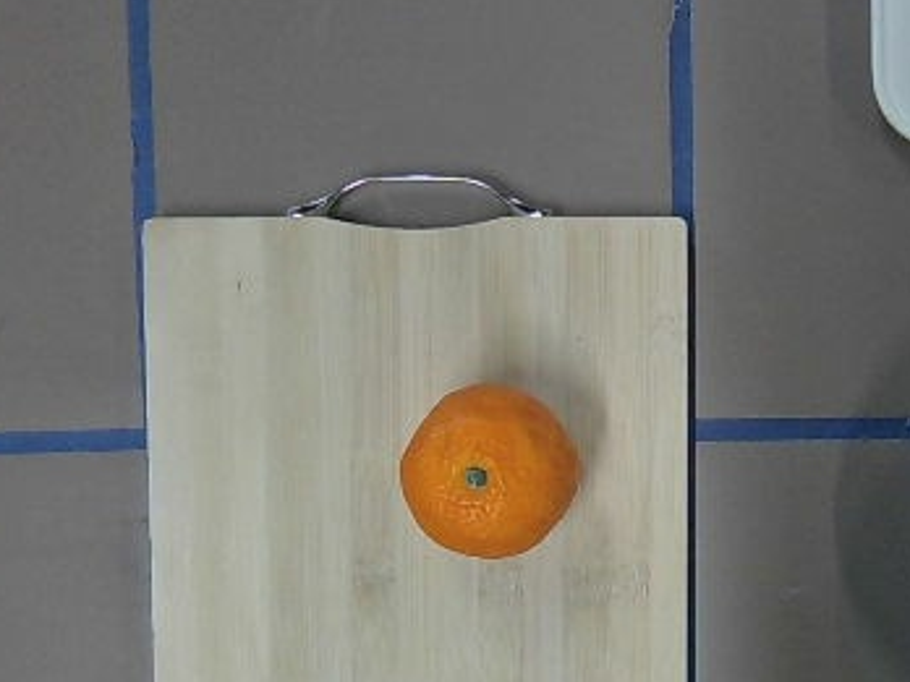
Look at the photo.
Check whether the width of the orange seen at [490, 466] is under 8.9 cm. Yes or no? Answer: Yes
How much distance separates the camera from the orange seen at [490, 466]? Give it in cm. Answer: The camera is 47.4 cm from the orange seen at [490, 466].
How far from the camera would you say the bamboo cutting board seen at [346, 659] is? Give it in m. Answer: The camera is 0.550 m from the bamboo cutting board seen at [346, 659].
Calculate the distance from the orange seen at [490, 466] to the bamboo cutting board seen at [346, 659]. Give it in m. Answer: The distance is about 0.139 m.
